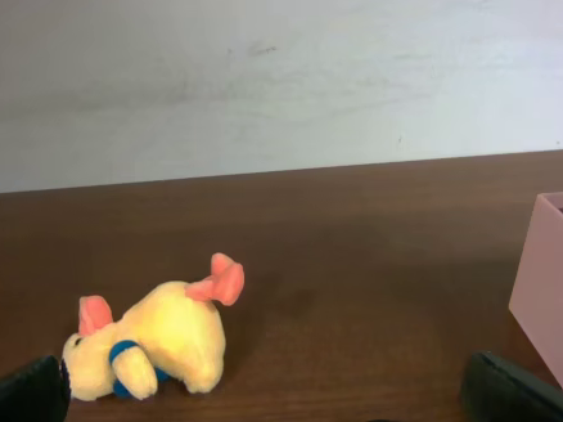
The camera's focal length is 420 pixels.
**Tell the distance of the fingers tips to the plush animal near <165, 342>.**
205 mm.

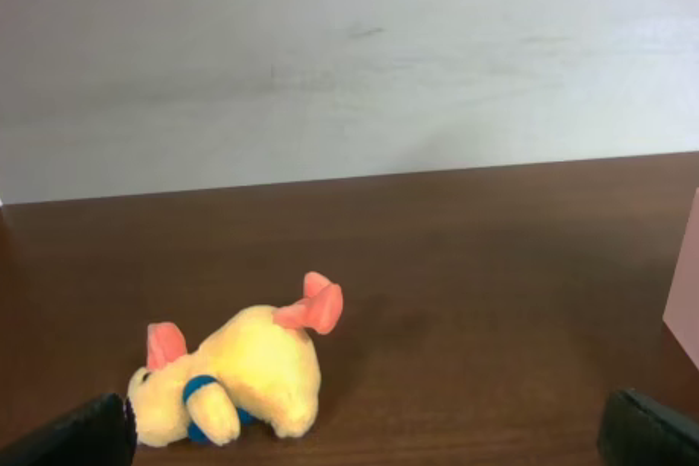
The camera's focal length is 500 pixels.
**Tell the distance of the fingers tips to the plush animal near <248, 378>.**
210 mm.

